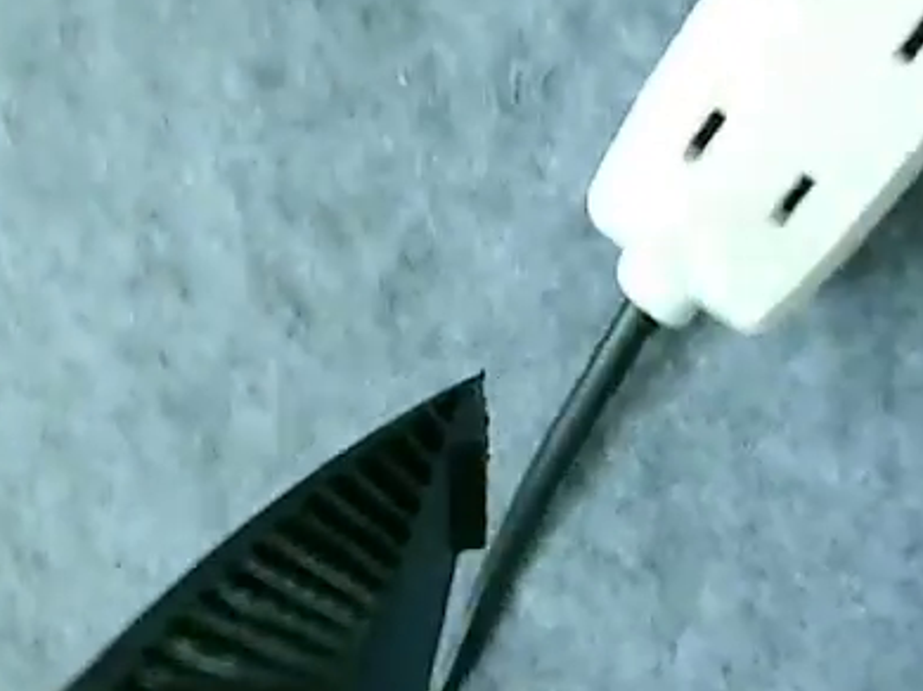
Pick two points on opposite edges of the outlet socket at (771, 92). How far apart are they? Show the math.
Physical size ≈ 3.0 cm
Opposite edges: (682, 29), (905, 188)
Size in pixels = √((905 − 682)² + (188 − 29)²) = 274 px
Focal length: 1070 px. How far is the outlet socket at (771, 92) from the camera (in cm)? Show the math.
Distance from the camera = focal length × physical size ÷ size in pixels = 1070 × 3.0 ÷ 274 = 11.7 cm
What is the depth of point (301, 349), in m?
0.18
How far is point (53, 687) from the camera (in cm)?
23.5
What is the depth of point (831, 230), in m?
0.12
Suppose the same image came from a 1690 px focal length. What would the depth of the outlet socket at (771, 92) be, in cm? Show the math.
Distance from the camera = focal length × physical size ÷ size in pixels = 1690 × 3.0 ÷ 274 = 18.5 cm
